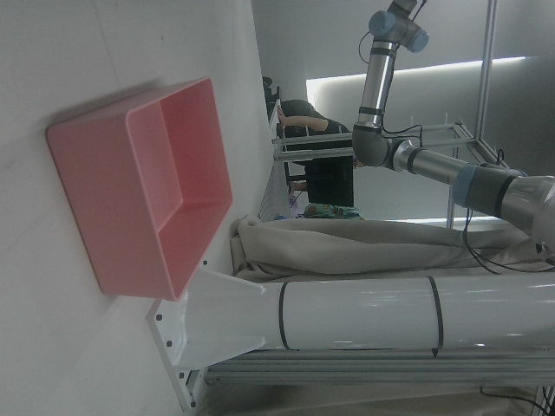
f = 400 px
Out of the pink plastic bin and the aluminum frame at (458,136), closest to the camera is the pink plastic bin.
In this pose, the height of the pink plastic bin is 101 millimetres.
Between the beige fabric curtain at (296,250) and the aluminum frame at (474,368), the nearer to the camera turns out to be the aluminum frame.
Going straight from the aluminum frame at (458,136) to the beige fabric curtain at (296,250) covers 1242 millimetres.
